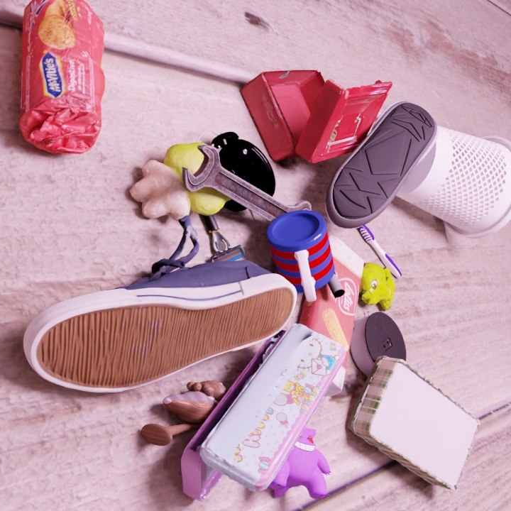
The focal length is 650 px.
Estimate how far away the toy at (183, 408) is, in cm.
66.1
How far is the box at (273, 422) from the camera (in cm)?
68.2
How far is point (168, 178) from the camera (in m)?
0.73
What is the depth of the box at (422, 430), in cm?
90.4
